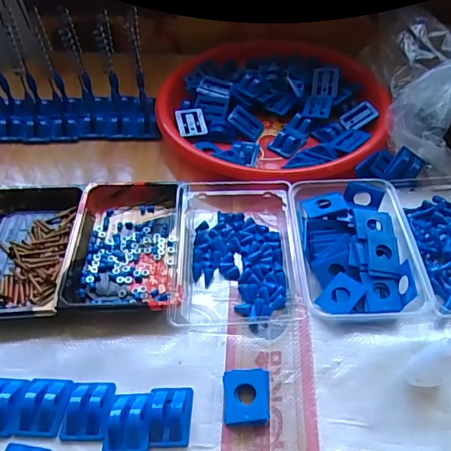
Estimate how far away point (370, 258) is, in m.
0.428
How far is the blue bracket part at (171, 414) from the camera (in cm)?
35.2
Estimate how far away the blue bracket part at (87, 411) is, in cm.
35.0
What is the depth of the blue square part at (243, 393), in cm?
36.2
